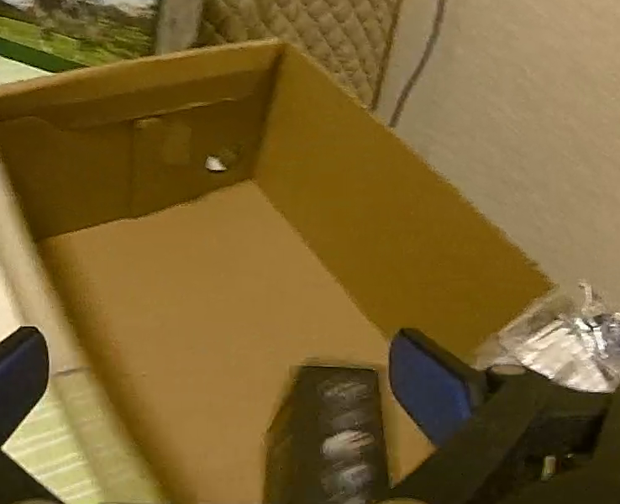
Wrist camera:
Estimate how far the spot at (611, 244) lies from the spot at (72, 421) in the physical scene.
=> around 69.2 cm
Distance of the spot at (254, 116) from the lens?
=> around 43.9 cm
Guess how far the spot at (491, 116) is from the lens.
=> around 84.4 cm
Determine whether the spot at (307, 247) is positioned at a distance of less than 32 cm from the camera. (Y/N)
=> N
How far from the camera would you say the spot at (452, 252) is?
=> around 34.9 cm
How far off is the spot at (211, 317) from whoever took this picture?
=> around 39.8 cm
